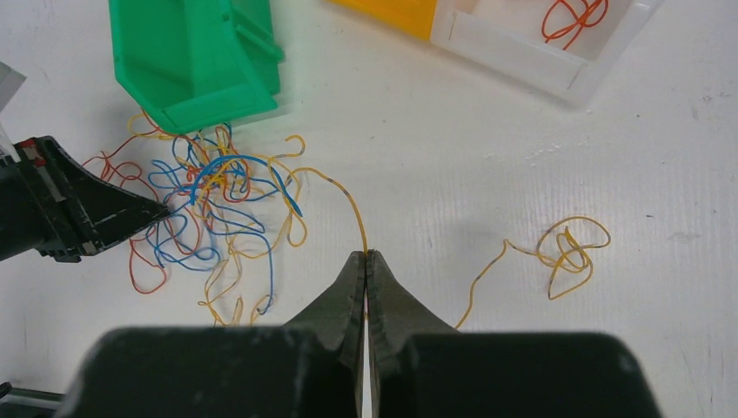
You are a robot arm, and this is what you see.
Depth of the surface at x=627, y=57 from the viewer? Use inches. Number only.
10.4

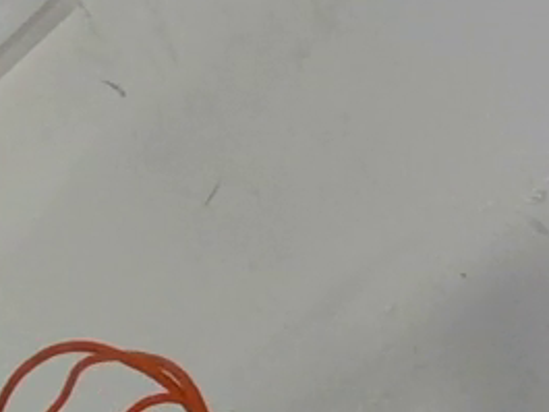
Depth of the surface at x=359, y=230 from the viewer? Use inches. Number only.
14.4

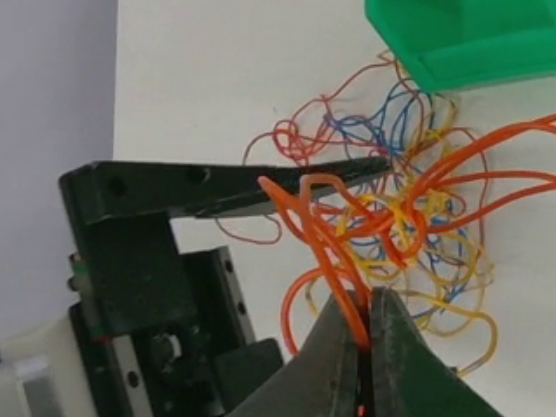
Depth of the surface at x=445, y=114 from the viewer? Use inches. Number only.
19.1

